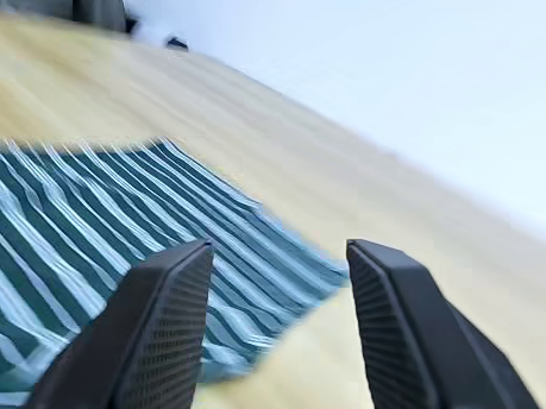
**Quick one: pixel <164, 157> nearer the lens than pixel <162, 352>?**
No

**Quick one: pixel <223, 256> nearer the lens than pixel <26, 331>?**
No

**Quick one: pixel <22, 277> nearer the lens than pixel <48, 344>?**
No

